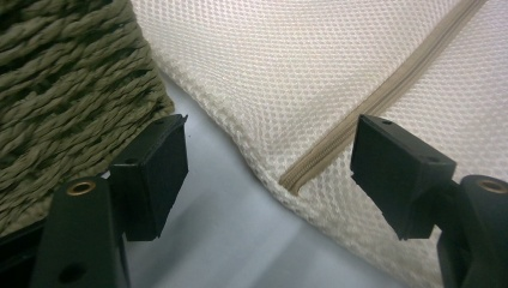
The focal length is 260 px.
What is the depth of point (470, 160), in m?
0.118
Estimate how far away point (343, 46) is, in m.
0.156
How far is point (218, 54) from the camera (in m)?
0.153
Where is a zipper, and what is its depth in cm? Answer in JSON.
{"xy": [320, 156], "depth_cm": 11.9}
